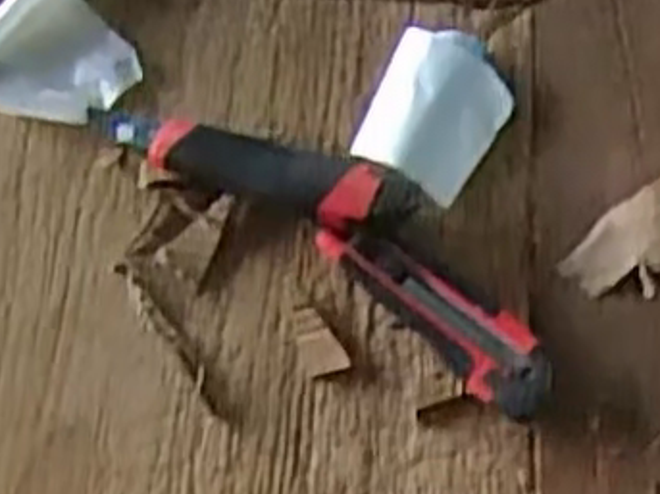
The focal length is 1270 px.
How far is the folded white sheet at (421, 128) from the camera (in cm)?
67.6
